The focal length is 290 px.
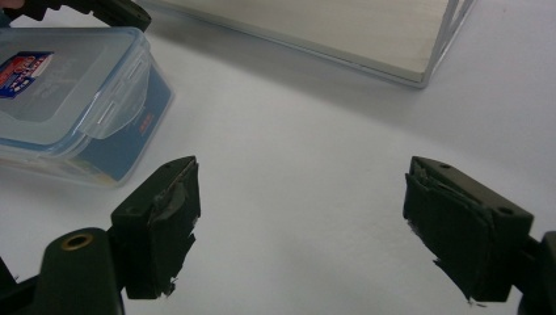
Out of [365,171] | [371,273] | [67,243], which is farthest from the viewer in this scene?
[365,171]

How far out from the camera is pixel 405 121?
218mm

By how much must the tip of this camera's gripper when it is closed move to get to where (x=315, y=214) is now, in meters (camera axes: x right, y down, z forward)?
(0.017, 0.033, 0.083)

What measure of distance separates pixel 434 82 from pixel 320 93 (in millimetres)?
92

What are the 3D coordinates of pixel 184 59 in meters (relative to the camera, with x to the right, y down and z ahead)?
(-0.101, -0.106, 0.309)

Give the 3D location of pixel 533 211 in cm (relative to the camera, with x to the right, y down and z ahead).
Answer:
(15.4, 3.3, 17.0)

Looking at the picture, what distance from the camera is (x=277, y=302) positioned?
6.77 inches

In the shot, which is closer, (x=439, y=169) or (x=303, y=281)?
(x=439, y=169)

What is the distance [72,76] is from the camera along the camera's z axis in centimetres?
21.0

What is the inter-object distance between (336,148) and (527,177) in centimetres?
12.3

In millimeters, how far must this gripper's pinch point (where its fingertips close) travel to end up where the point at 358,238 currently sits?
93

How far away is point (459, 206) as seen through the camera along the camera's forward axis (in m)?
0.07

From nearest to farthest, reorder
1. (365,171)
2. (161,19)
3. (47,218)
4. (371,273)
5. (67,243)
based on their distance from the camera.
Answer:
(67,243) < (371,273) < (365,171) < (47,218) < (161,19)

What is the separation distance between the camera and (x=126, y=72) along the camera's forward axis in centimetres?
20.8

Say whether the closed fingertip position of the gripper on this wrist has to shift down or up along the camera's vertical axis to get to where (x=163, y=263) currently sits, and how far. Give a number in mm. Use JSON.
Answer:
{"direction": "down", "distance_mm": 20}

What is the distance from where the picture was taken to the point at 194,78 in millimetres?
291

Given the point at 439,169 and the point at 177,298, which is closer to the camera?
the point at 439,169

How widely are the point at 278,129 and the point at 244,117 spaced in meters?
0.04

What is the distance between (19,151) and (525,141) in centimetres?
33.7

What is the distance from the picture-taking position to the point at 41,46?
24.0 cm

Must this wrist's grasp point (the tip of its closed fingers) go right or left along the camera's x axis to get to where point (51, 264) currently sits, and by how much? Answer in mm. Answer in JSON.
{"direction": "left", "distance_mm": 54}

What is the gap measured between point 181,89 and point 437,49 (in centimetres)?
22.5

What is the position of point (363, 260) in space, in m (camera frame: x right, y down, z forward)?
(0.053, 0.064, 0.175)

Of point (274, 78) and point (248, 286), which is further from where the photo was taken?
point (274, 78)

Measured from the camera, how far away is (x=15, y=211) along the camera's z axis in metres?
0.24

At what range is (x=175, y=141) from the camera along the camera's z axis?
25.3 cm

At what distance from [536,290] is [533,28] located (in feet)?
0.91
